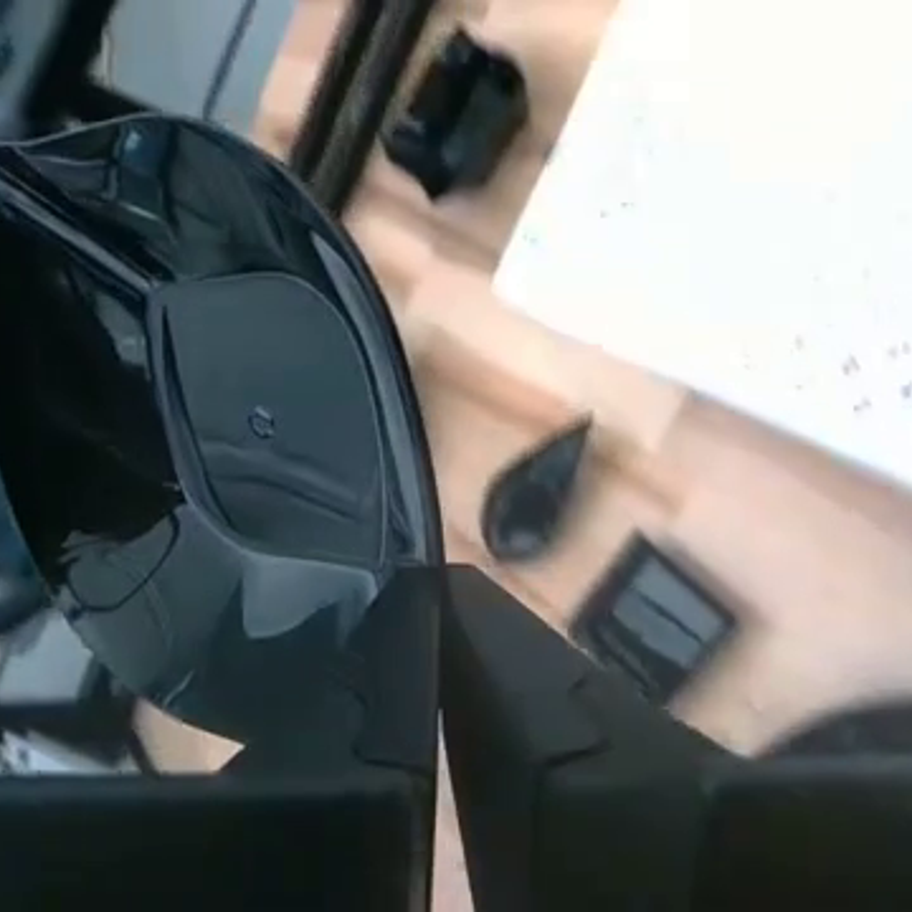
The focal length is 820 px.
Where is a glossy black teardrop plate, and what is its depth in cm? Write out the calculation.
Position in the image: (530, 490)
Opposite edges: (501, 474), (571, 497)
Size in pixels = √((571 − 501)² + (497 − 474)²) = 74 px
Actual size ≈ 3.9 cm
Distance from the camera = focal length × actual size ÷ size in pixels = 820 × 3.9 ÷ 74 = 43.2 cm
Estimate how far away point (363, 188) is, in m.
0.59
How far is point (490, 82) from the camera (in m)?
0.49
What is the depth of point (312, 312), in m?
0.12
